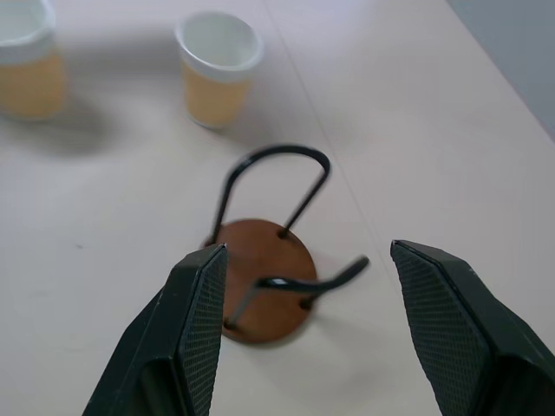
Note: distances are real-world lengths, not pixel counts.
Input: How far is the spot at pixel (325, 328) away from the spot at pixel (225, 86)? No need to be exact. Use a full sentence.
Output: Taking depth into account, the spot at pixel (325, 328) and the spot at pixel (225, 86) are 9 in apart.
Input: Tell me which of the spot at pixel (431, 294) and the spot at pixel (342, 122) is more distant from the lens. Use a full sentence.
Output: Of the spot at pixel (431, 294) and the spot at pixel (342, 122), the one with the larger depth is the spot at pixel (342, 122).
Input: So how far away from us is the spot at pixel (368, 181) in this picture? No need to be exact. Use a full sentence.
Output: The spot at pixel (368, 181) sits 15 in from the camera.
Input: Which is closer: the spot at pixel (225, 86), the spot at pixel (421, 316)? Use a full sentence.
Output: Weighing the spot at pixel (225, 86) against the spot at pixel (421, 316) for camera distance, the nearer is the spot at pixel (421, 316).
